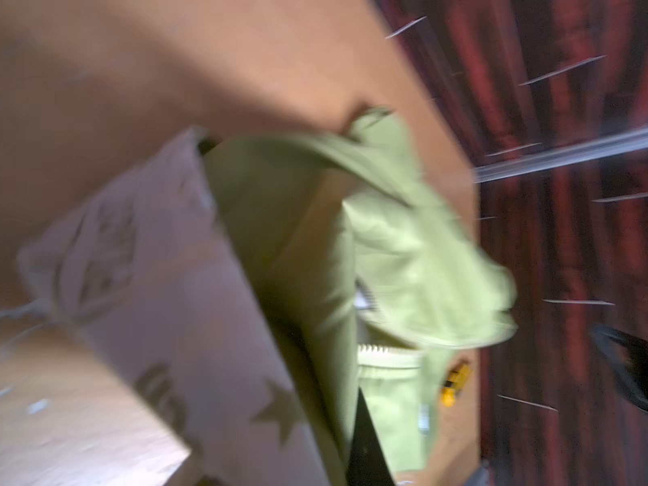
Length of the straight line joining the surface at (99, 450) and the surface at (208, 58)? 24.6 cm
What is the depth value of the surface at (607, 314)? 55.8 cm
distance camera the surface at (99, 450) 15.1 cm
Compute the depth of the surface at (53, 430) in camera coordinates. 14.0 cm
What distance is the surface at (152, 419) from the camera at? 16.9 cm
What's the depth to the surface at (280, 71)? 26.7 cm
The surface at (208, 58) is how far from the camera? 21.5 cm
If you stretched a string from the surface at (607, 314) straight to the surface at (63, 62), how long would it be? 89.1 cm
